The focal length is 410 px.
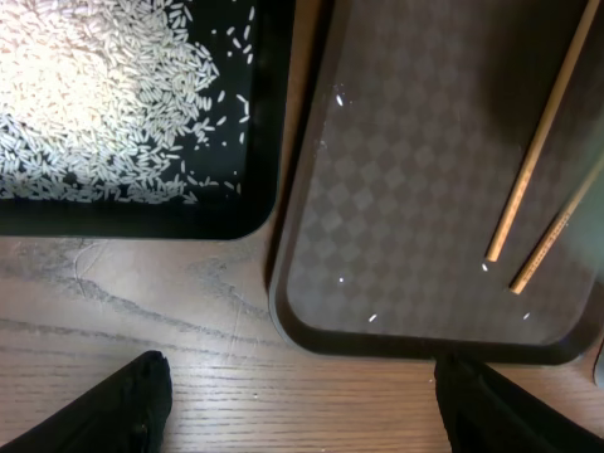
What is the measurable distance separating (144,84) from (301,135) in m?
0.09

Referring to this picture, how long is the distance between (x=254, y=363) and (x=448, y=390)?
0.20m

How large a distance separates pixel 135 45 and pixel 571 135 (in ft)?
0.97

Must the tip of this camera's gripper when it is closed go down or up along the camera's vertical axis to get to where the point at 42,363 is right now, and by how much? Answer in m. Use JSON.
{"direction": "down", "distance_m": 0.043}

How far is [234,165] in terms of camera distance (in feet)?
0.75

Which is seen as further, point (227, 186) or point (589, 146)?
point (589, 146)

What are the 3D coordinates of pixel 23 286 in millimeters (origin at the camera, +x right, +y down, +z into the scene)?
(-149, 32, 216)

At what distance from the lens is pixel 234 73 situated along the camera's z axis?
0.22m

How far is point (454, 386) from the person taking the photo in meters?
0.09

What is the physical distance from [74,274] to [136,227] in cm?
5.5

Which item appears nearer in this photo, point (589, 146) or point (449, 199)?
point (449, 199)

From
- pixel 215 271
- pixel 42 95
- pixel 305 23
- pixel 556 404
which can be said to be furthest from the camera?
pixel 556 404

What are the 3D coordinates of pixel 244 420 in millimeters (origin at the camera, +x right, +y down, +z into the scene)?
(-39, 133, 278)

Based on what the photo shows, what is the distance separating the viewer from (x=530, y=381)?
35.3cm

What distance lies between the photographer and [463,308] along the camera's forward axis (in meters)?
0.31

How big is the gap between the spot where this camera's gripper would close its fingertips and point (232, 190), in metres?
0.15

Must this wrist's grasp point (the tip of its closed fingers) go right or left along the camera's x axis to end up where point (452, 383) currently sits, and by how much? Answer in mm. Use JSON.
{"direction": "right", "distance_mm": 33}

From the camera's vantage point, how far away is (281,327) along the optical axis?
253mm

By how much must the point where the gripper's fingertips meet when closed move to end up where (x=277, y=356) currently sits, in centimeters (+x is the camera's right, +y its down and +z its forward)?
(-1.5, 5.3, 17.8)

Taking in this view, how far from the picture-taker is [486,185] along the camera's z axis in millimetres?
284

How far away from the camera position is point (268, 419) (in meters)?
0.28

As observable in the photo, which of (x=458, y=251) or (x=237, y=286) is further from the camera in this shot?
(x=458, y=251)

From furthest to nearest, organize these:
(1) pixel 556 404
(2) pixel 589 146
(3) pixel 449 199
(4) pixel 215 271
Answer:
(1) pixel 556 404, (2) pixel 589 146, (3) pixel 449 199, (4) pixel 215 271

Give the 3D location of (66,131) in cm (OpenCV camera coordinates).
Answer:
(-11.7, -4.7, 20.1)

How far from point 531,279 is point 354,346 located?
6.14 inches

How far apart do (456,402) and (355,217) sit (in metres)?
0.18

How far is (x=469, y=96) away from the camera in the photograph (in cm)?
26.2
